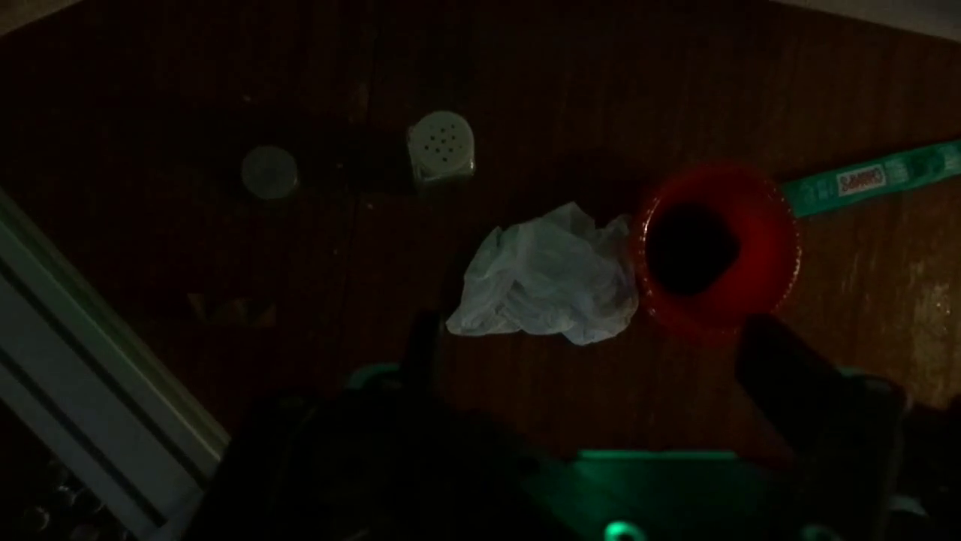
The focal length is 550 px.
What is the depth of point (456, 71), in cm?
46.4
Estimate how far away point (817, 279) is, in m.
0.515
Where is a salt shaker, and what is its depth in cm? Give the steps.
Location: (443, 143)
Opposite edges: (433, 112), (448, 181)
Span in pixels = sqrt((448 - 433)^2 + (181 - 112)^2) = 71 px
Physical span: about 4.5 cm
Depth = focal length * physical span / span in pixels = 550 * 4.5 / 71 = 34.9 cm
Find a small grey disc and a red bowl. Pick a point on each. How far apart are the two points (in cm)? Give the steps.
Small grey disc: pixel (269, 171), depth: about 43.8 cm
Red bowl: pixel (766, 251), depth: about 47.6 cm
Offset across the image: about 42.0 cm
Depth offset = 47.6 - 43.8 = 3.8 cm
Total distance = sqrt(offset across the image^2 + depth offset^2) = sqrt(42.0^2 + 3.8^2) = 42.2 cm
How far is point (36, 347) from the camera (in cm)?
39.1
